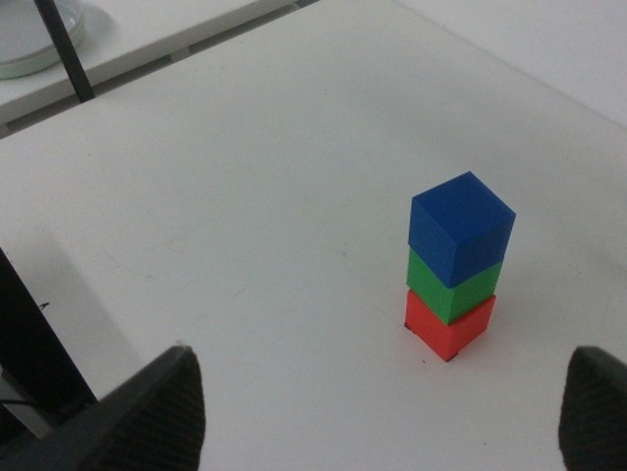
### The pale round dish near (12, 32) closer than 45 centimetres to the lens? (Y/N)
N

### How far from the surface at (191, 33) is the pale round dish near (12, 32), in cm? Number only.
22.9

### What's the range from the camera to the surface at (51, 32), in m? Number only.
0.648

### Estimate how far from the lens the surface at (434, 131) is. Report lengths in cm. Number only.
66.6

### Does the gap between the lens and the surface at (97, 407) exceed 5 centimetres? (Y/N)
Y

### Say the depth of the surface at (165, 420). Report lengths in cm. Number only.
9.8

